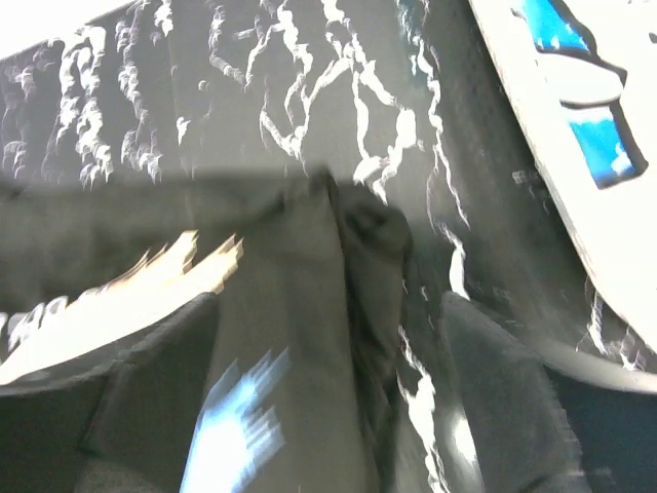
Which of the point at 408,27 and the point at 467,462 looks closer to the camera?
the point at 467,462

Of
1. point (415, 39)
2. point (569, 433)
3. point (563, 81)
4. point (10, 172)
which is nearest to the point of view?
point (569, 433)

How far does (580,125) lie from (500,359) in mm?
153

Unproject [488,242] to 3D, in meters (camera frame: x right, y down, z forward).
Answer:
(0.085, -0.004, 0.220)

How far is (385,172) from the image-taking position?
243mm

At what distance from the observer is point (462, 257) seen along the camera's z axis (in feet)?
0.73

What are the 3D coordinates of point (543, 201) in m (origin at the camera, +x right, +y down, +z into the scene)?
(0.114, -0.027, 0.216)

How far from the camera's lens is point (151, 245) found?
207mm

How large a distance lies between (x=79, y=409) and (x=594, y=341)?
0.712 ft

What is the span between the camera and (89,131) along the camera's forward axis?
1.024ft

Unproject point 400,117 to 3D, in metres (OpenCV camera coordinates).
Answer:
(0.042, -0.082, 0.247)

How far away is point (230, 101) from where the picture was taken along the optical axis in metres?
0.28

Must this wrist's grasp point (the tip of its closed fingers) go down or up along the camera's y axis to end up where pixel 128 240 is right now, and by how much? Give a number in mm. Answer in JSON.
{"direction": "up", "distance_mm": 25}

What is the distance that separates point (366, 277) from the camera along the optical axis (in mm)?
231

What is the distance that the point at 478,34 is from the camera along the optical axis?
0.25 m

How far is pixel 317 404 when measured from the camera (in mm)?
188

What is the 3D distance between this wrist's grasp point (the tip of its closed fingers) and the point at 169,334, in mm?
60

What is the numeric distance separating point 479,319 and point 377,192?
141 mm

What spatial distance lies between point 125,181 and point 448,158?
0.23 metres

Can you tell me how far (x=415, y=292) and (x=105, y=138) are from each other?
260 mm

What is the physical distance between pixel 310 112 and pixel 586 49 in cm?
15.7

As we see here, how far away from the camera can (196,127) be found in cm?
28.6

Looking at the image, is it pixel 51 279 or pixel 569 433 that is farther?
pixel 51 279

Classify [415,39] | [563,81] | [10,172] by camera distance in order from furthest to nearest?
1. [10,172]
2. [415,39]
3. [563,81]

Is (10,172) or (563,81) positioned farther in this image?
(10,172)

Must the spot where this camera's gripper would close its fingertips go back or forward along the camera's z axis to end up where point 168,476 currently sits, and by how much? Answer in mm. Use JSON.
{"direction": "back", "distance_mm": 45}

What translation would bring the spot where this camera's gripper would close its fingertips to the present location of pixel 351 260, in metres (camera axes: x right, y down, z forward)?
(0.013, -0.014, 0.083)
